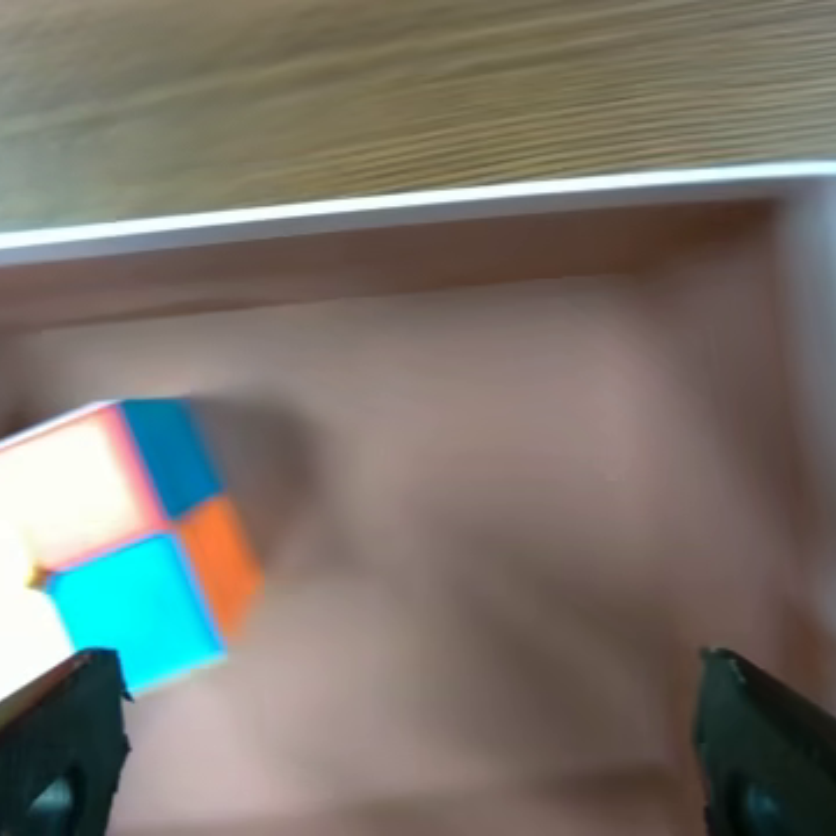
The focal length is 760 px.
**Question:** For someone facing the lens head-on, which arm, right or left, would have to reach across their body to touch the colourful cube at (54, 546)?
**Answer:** left

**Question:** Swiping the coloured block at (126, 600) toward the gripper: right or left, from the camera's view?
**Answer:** right

